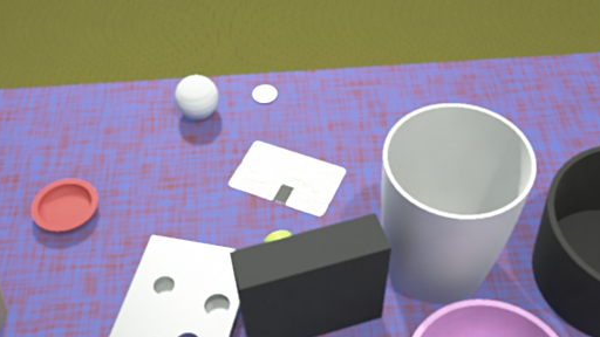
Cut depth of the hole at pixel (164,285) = 1 cm
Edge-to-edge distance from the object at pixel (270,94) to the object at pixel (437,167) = 18 cm
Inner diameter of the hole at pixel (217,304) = 2 cm
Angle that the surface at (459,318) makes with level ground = 86°
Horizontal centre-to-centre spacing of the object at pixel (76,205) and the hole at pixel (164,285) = 12 cm
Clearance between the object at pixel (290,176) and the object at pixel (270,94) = 5 cm
